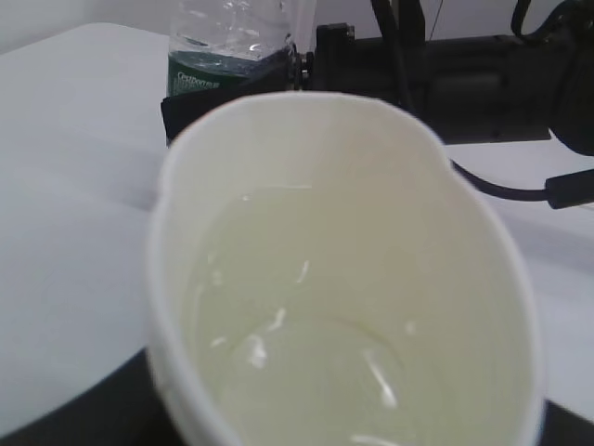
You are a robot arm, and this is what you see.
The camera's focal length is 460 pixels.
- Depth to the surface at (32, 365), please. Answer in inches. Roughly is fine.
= 7
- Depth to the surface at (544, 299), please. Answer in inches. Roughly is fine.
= 10
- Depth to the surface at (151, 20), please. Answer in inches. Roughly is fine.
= 25
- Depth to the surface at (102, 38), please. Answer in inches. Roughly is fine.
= 19
